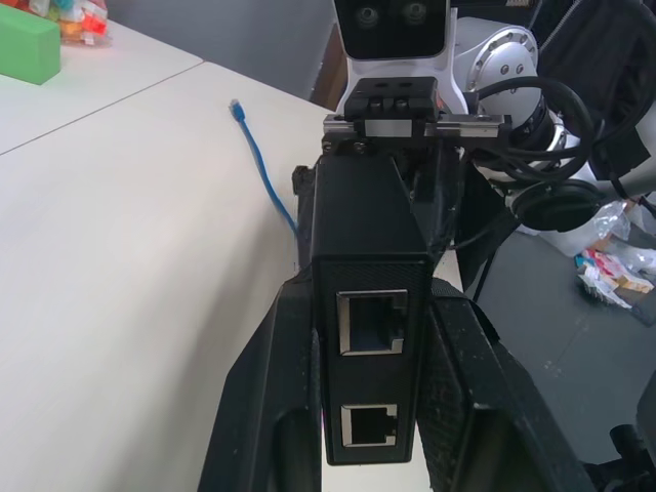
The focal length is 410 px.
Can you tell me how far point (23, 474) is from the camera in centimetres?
16.0

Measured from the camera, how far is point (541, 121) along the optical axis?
289 mm

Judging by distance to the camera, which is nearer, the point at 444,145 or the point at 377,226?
the point at 377,226

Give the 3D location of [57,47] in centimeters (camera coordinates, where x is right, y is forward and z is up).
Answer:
(-28.7, 42.5, 21.2)

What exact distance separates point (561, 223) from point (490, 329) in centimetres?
28.7

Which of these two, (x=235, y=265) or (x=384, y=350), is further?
(x=235, y=265)

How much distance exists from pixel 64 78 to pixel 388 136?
0.441 meters

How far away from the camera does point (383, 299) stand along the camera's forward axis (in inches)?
2.93

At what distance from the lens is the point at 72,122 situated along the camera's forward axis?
0.377 m

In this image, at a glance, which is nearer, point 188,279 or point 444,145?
point 444,145

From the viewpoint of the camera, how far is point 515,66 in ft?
0.827

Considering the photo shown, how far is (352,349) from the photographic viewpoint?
7.8 cm

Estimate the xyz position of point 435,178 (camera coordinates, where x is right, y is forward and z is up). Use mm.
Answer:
(39, 146, 25)

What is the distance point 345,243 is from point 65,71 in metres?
0.515

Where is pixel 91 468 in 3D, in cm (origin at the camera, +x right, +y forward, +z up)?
(-10.1, 17.1, -9.5)

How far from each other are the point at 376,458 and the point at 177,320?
0.186 meters

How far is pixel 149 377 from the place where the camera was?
0.211 meters

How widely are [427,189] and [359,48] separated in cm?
6.4

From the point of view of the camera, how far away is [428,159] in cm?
15.1

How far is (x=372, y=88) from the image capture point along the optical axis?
0.521 ft

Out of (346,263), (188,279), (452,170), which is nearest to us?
(346,263)

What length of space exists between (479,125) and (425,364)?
0.107 m

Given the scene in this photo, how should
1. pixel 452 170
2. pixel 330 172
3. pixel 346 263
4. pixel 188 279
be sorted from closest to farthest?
pixel 346 263
pixel 330 172
pixel 452 170
pixel 188 279
